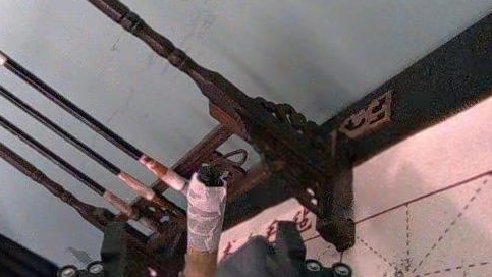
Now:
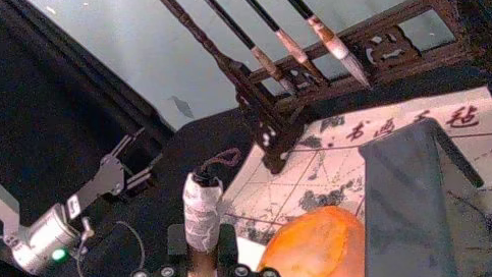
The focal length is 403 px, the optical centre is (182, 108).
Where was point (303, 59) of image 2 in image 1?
[150, 196]
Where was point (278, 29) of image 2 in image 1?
[119, 172]
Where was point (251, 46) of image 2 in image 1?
[102, 192]
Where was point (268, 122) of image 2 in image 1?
[146, 263]
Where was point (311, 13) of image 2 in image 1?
[140, 153]
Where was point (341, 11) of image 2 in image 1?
[191, 138]
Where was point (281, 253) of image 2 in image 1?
out of view
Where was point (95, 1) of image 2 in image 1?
out of view
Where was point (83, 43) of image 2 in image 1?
out of view
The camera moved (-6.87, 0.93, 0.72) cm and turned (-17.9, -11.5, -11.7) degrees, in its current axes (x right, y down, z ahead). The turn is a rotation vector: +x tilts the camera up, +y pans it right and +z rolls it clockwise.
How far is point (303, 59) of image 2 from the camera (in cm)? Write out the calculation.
Same point in image 1: (150, 196)
Lens distortion: small
With the camera's turn undone = (150, 196) rotated by (17.9, 11.5, 11.7) degrees = (227, 69)
Parallax in x = 227 - 303 = -76 px
Pixels from centre = 227 - 182 = 45 px
Depth = (focal length * move right - pixels from centre * move ahead) / parallax = (403 * (-6.87) - 45 * 0.72) / (-76) = (-2768.61 - 32.4) / (-76) = -2801.01 / (-76) = 36.9 cm
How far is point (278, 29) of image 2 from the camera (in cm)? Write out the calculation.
Same point in image 1: (119, 172)
Lens distortion: small
With the camera's turn undone = (119, 172) rotated by (17.9, 11.5, 11.7) degrees = (202, 40)
Parallax in x = 202 - 278 = -76 px
Pixels from centre = 202 - 182 = 20 px
Depth = (focal length * move right - pixels from centre * move ahead) / parallax = (403 * (-6.87) - 20 * 0.72) / (-76) = (-2768.61 - 14.4) / (-76) = -2783.01 / (-76) = 36.6 cm
